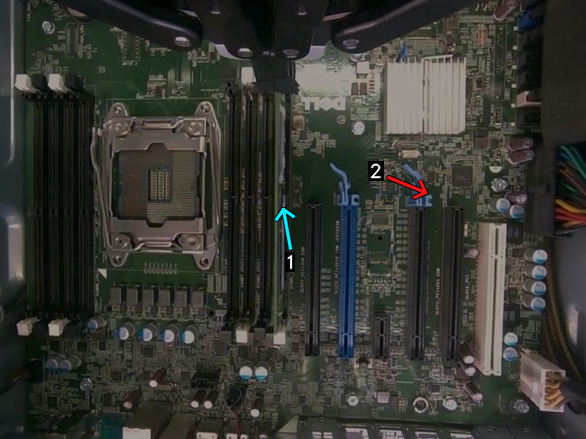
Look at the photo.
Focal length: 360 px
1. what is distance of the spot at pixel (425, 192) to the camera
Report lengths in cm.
21.4 cm
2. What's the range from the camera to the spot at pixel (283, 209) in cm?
19.8 cm
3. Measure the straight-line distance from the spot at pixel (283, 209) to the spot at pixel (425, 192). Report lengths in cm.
8.6 cm
